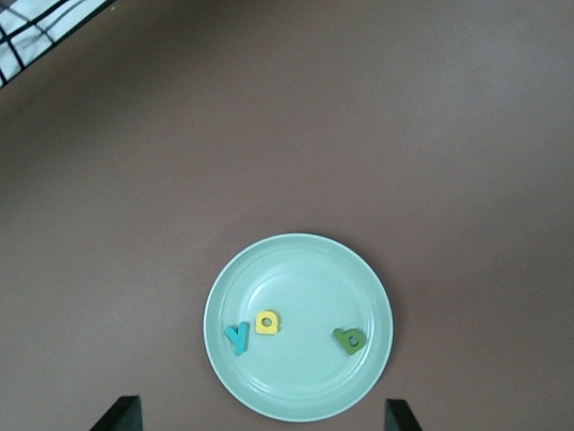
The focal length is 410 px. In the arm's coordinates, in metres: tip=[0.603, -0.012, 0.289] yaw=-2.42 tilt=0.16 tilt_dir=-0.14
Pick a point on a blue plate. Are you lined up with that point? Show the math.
Blue plate: at (295, 373)
Where the gripper would land: (308, 312)
Error right in the picture ≈ -0.017 m
Error up in the picture ≈ -0.068 m
Picture right, in the arm's axes = (cos(yaw), sin(yaw)) = (cos(-2.42), sin(-2.42)) = (-0.751, -0.661)
Picture up, in the arm's axes = (-sin(yaw), cos(yaw)) = (0.661, -0.751)
Move = error right × picture right + error up × picture up = -0.017 × (-0.751, -0.661) + (-0.068) × (0.661, -0.751) = (-0.032, 0.062) m
Goal = tip + move = (0.603, -0.012) + (-0.032, 0.062) = (0.571, 0.050) m
Distance to move = √((-0.032)² + 0.062²) = 0.070 m
Lined up (within 0.02 m)? 0.070 ≥ 0.02, so no
